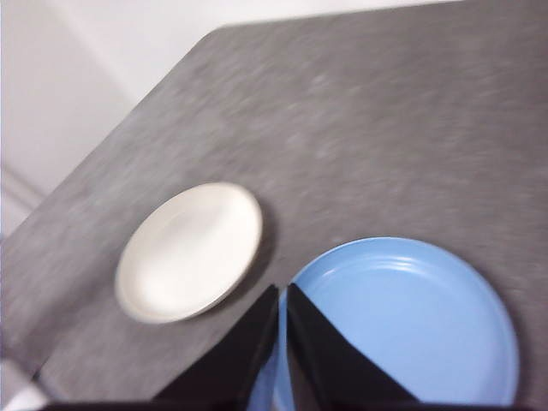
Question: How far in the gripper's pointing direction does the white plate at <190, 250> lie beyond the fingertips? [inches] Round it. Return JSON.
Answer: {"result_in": 13}

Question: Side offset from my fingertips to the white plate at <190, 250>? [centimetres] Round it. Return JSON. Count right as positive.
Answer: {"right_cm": -12}

